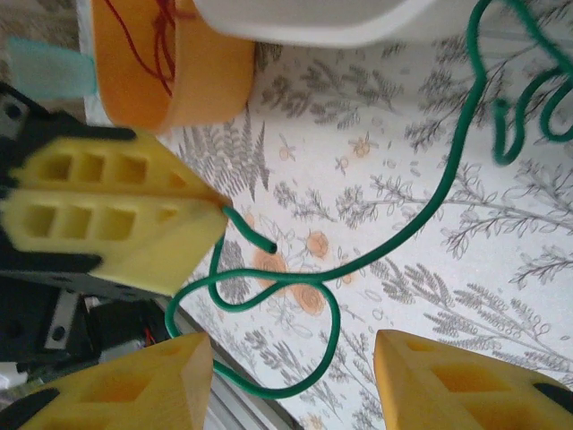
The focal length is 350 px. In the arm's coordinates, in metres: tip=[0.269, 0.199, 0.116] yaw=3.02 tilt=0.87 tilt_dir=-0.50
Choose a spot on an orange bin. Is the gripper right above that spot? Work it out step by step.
Orange bin: pixel (211, 84)
Spot straight below the gripper: (457, 265)
Gap right in the image ~ -0.137 m
Gap up in the image ~ 0.098 m
Image right, in the arm's axes = (cos(yaw), sin(yaw)) = (cos(3.02), sin(3.02)) = (-0.993, 0.121)
Image up, in the arm's axes = (-sin(yaw), cos(yaw)) = (-0.121, -0.993)
Move = gap right * image right + gap up * image up = -0.137 * (-0.993, 0.121) + 0.098 * (-0.121, -0.993) = (0.124, -0.114) m
Target = tip + move = (0.269, 0.199) + (0.124, -0.114) = (0.393, 0.085) m
Length of the move = sqrt(0.124**2 + (-0.114)**2) = 0.168 m
Lined up (within 0.02 m)? 0.168 >= 0.02, so no
